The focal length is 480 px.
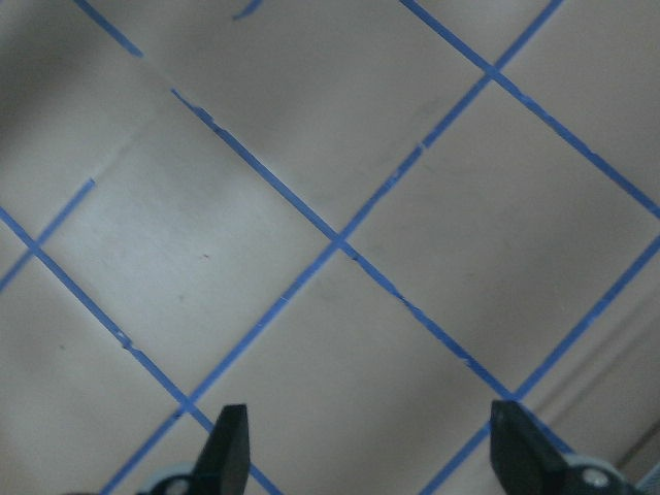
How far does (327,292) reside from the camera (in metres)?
0.504

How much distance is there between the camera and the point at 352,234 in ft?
1.654

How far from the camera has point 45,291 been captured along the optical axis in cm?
53.4

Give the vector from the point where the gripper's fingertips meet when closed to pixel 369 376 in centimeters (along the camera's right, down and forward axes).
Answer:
(2.7, 7.6, 33.6)

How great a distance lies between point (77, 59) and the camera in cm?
54.4

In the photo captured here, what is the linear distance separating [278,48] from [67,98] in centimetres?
24.8

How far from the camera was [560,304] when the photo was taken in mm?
481

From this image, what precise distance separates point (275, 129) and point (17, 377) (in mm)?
399

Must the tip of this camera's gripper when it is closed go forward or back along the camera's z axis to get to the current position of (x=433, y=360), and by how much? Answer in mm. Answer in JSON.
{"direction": "forward", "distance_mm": 330}

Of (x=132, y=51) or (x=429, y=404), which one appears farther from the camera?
(x=132, y=51)

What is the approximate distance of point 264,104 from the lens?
0.520 meters

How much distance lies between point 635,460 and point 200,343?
0.454 m

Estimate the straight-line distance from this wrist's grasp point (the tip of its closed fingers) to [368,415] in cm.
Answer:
35.4

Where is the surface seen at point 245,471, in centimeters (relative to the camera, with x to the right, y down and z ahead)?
(-2.6, 6.8, 14.6)

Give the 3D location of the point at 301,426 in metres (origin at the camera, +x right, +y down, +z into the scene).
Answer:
(-0.032, 0.186, 0.500)

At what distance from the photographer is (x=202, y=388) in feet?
1.680

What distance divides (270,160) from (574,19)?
0.348 metres

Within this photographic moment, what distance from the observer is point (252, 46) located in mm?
525

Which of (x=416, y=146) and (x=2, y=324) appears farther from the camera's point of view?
(x=2, y=324)

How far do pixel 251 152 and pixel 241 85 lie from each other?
0.075 meters

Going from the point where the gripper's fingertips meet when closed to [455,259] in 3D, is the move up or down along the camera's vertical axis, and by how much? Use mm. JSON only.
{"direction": "up", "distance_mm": 46}

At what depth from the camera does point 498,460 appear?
142 mm

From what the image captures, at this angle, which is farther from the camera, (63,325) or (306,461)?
(63,325)

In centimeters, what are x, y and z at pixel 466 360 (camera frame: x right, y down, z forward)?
(13.7, 11.5, 48.7)

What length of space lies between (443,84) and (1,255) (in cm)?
52.5
